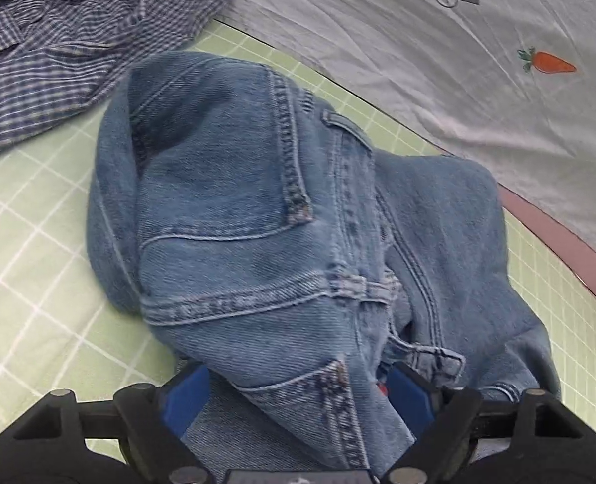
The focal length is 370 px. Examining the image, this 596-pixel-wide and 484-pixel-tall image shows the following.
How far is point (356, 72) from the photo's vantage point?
1.458ft

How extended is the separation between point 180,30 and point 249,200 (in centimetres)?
32.3

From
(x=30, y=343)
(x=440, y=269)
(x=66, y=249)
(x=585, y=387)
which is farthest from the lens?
(x=585, y=387)

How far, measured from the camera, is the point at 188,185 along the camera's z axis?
0.663 feet

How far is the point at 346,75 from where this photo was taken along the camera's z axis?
1.466 feet

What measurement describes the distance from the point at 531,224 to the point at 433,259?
0.992ft

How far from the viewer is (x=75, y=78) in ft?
0.901

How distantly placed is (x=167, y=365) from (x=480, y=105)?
0.453m

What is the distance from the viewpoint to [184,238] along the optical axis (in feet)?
0.602

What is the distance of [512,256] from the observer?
17.22 inches

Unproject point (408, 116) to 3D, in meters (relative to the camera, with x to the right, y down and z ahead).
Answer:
(0.143, -0.168, 0.456)

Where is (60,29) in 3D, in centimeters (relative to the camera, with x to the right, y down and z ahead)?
(-25.2, -23.9, 29.4)

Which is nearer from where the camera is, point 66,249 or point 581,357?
point 66,249

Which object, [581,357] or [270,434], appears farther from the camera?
[581,357]

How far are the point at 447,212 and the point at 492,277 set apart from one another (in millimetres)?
79

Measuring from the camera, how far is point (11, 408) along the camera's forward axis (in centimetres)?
16.0

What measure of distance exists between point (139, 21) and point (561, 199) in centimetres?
60.0

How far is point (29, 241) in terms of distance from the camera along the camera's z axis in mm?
214

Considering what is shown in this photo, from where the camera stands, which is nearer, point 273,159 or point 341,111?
point 273,159

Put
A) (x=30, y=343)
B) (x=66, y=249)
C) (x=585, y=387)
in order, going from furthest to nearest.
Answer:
(x=585, y=387) > (x=66, y=249) > (x=30, y=343)

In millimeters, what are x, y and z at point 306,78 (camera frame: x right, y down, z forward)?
(11, -204, 434)

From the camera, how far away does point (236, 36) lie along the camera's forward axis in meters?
0.427

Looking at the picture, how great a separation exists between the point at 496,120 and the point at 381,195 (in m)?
0.244
